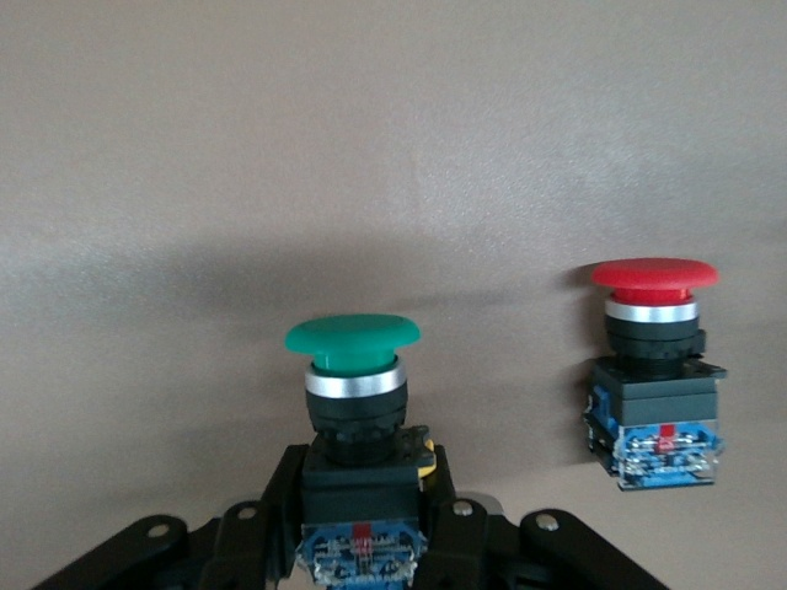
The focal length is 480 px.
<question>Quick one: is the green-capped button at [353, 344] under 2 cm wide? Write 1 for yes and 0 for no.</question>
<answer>0</answer>
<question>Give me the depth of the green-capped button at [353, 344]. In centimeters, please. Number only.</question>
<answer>12.9</answer>
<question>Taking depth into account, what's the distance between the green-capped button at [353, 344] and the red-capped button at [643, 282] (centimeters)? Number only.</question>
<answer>9.6</answer>
